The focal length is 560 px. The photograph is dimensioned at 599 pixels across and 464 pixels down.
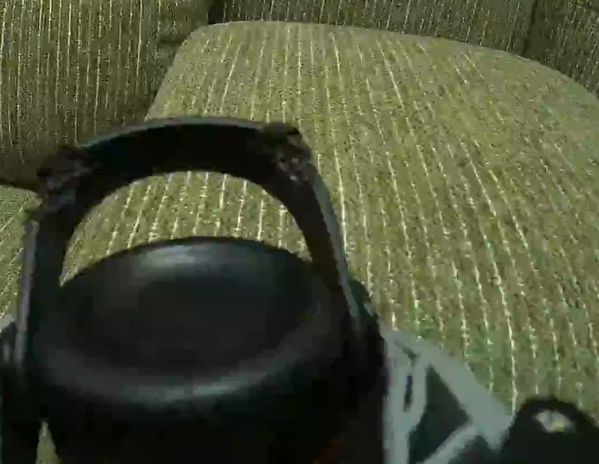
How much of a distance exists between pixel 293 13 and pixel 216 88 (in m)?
0.241

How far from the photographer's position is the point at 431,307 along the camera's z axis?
193 mm

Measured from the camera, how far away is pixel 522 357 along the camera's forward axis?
0.188 m

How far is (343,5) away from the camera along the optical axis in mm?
493

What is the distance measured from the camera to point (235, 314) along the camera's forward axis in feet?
0.281

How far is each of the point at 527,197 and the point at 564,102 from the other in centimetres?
13.5

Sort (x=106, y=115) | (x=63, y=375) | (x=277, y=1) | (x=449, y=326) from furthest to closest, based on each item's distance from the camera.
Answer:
(x=277, y=1), (x=106, y=115), (x=449, y=326), (x=63, y=375)

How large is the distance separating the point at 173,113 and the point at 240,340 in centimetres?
21.7

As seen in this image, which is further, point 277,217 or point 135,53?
point 135,53

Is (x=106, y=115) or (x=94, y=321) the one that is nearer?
(x=94, y=321)

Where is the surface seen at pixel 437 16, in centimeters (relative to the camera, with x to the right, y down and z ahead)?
(13.0, -19.4, 50.4)

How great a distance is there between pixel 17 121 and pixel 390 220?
320 millimetres

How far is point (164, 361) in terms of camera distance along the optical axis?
0.249 feet

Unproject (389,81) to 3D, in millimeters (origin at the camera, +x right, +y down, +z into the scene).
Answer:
(53, -86, 320)

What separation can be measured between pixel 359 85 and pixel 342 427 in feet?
0.817

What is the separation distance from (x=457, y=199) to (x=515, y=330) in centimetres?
6.1

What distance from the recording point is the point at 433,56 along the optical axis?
372 millimetres

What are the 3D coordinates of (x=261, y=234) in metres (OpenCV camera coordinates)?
(-0.013, 0.001, 0.202)

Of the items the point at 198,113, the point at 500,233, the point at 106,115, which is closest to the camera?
the point at 500,233

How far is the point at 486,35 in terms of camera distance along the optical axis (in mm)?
518

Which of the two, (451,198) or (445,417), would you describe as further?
(451,198)

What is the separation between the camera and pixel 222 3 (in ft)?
1.601

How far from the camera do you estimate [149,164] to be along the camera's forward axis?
11.2cm
